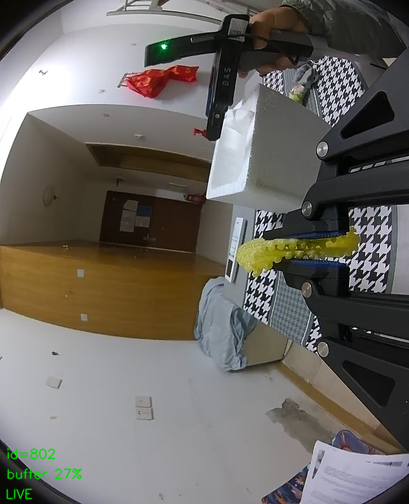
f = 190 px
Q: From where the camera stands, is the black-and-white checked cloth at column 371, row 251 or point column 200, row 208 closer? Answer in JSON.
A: {"value": "black-and-white checked cloth at column 371, row 251"}
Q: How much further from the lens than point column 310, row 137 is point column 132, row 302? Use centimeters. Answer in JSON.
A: {"value_cm": 112.5}
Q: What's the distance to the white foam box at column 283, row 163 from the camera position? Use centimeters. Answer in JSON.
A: {"value_cm": 22.8}
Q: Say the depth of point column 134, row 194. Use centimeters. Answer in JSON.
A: {"value_cm": 360.6}
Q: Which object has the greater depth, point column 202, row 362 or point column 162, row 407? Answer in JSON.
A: {"value": "point column 202, row 362"}
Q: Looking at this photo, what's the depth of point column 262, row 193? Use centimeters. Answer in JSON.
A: {"value_cm": 23.2}
